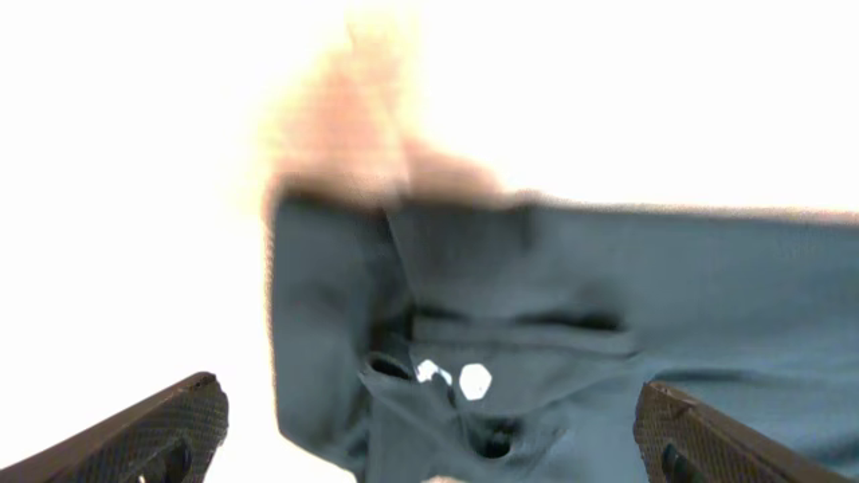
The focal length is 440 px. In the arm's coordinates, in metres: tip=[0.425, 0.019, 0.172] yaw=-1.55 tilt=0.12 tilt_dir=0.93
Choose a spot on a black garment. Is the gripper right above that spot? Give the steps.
Black garment: at (595, 302)
Where the gripper would land: (459, 185)
Error right in the picture ≈ 0.088 m
Error up in the picture ≈ -0.066 m
Picture right, in the arm's axes = (cos(yaw), sin(yaw)) = (cos(-1.55), sin(-1.55)) = (0.021, -1.000)
Picture up, in the arm's axes = (-sin(yaw), cos(yaw)) = (1.000, 0.021)
Move = error right × picture right + error up × picture up = 0.088 × (0.021, -1.000) + (-0.066) × (1.000, 0.021) = (-0.064, -0.089) m
Target = tip + move = (0.425, 0.019) + (-0.064, -0.089) = (0.361, -0.070) m
Length of the move = √((-0.064)² + (-0.089)²) = 0.110 m
Lined up (within 0.02 m)? 0.110 ≥ 0.02, so no
